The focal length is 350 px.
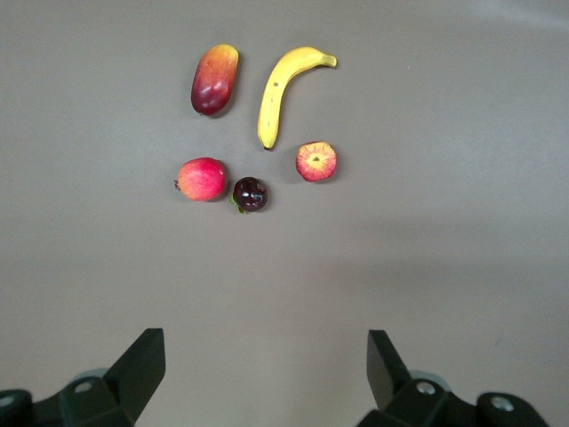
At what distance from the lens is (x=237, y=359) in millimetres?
668

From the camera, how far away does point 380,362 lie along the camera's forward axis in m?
0.13

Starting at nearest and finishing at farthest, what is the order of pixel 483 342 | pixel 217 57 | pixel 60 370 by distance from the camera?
pixel 217 57 → pixel 483 342 → pixel 60 370

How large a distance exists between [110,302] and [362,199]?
1.710ft

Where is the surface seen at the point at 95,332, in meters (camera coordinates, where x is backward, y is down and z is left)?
(-0.675, 0.227, 0.379)

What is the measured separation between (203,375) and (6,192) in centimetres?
51.5

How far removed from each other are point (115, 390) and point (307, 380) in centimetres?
62.0

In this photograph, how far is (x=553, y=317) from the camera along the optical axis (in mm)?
631

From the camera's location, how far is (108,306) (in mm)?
668

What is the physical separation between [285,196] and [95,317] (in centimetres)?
44.3

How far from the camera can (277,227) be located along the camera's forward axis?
25.07 inches

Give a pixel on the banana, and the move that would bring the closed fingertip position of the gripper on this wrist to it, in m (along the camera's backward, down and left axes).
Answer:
[282,90], offset (-0.416, -0.276, -0.002)

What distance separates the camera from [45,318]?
2.218ft

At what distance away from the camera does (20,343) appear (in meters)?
0.68

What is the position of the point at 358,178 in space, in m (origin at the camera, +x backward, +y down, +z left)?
(-0.621, -0.070, -0.129)

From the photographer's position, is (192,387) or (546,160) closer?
(546,160)

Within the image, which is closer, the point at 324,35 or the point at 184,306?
the point at 324,35

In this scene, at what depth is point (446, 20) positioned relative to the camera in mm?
588
